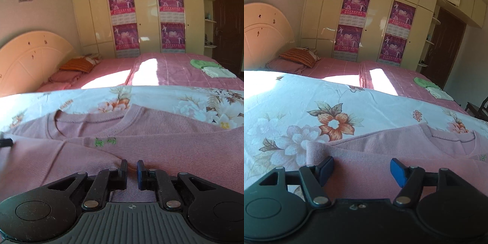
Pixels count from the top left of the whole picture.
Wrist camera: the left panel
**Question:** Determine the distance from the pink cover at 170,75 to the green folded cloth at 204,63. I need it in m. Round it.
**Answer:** 0.49m

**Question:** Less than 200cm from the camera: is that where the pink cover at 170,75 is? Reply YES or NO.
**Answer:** YES

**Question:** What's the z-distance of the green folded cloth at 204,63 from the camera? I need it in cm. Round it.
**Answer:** 112cm or so.

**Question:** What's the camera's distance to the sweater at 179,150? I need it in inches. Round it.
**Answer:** Approximately 7in.

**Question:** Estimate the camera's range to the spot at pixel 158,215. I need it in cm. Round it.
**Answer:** 5cm from the camera.

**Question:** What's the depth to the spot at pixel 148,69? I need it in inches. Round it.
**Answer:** 45in.

